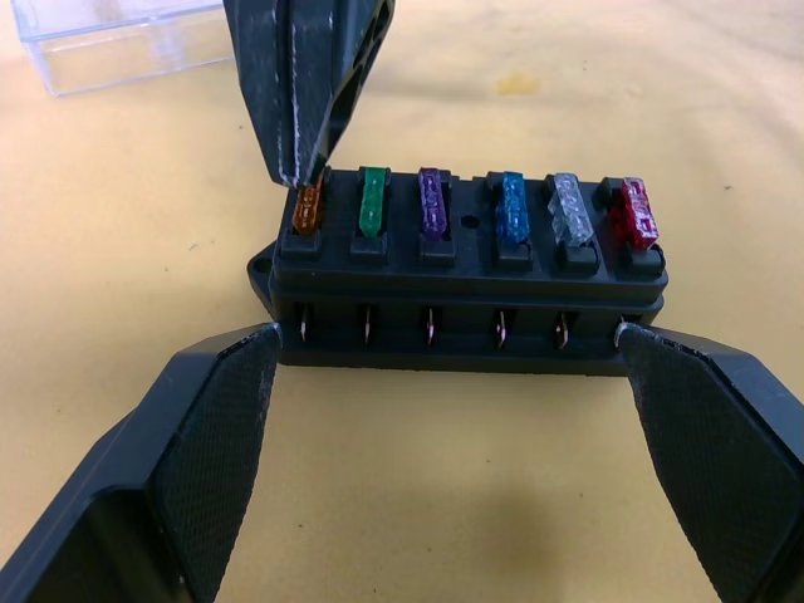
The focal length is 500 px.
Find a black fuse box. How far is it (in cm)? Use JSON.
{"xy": [392, 300], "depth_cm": 11.8}
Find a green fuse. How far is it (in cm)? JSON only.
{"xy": [369, 222], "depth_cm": 11.4}
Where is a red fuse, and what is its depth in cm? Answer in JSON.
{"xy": [632, 219], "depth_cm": 11.7}
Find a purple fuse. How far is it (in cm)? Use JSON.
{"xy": [434, 210], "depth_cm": 11.7}
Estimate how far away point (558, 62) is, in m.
0.22
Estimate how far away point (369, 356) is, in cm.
12.5
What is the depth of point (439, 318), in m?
0.12
